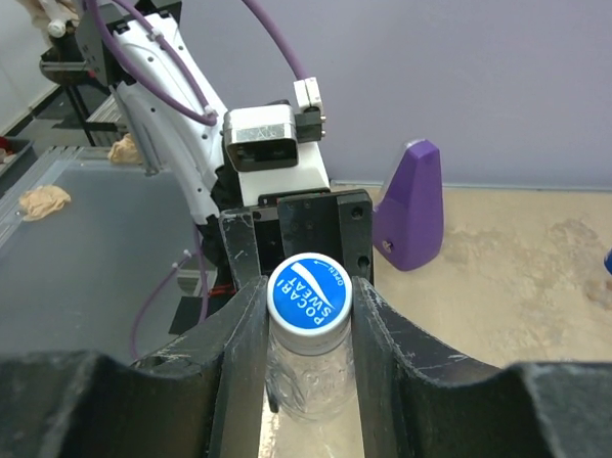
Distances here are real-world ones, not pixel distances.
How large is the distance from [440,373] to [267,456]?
0.47 metres

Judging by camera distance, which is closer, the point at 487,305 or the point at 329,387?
the point at 329,387

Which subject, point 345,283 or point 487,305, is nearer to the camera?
point 345,283

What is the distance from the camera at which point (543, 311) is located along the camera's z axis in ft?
1.87

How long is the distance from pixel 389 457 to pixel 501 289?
597mm

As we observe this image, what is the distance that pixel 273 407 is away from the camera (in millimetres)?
233

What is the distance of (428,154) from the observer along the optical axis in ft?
1.72

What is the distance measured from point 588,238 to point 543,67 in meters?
0.29

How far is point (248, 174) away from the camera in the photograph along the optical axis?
10.54 inches

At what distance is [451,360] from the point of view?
0.241ft

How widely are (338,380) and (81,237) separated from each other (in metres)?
0.71

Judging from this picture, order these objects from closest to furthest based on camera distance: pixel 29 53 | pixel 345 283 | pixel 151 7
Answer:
pixel 345 283 < pixel 151 7 < pixel 29 53

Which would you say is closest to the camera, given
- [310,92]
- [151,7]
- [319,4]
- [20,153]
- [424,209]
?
[310,92]

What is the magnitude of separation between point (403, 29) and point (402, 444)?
0.68 meters

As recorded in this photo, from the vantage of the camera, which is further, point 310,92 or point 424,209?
point 424,209

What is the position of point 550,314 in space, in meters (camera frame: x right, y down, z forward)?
(0.351, 0.123, 0.564)

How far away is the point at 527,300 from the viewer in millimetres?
584

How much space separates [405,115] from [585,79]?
0.957 feet

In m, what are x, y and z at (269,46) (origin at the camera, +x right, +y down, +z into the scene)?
(-0.060, -0.304, 0.676)

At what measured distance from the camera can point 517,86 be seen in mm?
669

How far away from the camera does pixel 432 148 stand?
1.727 ft

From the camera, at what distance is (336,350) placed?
145 millimetres

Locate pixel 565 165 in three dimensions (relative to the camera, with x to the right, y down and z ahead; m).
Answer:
(0.503, -0.124, 0.764)
